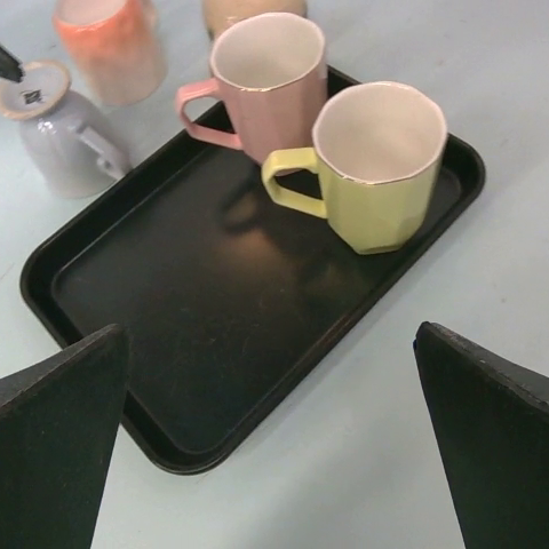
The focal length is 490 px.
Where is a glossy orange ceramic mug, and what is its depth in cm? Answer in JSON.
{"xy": [104, 28], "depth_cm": 44.0}
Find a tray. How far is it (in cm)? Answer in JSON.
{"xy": [236, 288], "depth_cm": 39.6}
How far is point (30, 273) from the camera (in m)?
0.41
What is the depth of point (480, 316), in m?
0.36
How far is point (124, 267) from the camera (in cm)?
42.0
